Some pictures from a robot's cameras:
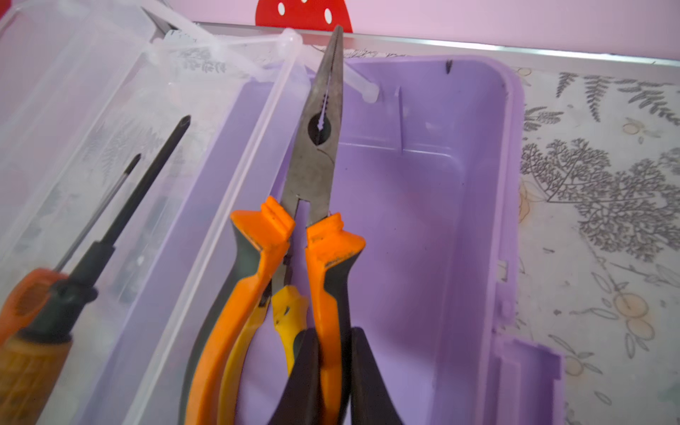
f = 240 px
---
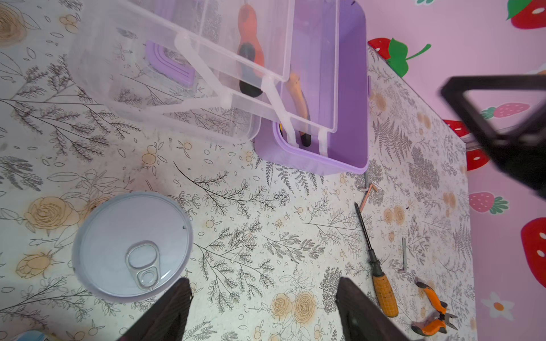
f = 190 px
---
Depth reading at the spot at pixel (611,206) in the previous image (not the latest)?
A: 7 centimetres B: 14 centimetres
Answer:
B
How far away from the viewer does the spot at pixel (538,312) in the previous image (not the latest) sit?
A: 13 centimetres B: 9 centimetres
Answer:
A
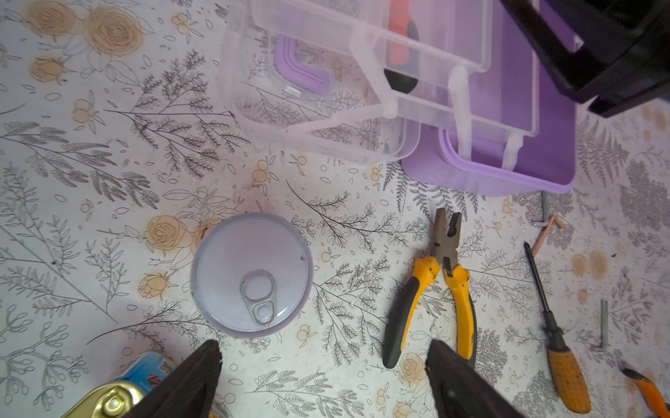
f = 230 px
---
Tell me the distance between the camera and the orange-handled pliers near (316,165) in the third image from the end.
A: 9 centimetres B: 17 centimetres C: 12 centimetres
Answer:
A
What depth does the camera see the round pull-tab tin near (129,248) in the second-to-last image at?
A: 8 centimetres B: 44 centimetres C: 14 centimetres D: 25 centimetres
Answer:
C
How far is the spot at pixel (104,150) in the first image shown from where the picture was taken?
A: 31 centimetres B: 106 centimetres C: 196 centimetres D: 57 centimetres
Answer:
A
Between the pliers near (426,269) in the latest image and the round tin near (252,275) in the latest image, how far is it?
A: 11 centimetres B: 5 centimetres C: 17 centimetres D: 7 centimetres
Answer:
C
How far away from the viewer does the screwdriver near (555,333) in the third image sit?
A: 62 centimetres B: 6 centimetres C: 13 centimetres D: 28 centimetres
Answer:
D
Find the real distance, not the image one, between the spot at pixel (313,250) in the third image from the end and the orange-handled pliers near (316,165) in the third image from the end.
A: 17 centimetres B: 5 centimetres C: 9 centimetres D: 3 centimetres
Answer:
D
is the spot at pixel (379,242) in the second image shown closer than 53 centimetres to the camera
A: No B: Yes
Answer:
B
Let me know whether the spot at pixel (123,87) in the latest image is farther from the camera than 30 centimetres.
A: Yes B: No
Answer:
B
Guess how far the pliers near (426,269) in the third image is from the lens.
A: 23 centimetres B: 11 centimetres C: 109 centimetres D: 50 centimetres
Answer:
A
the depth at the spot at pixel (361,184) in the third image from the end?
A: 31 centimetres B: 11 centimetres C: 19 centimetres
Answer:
C
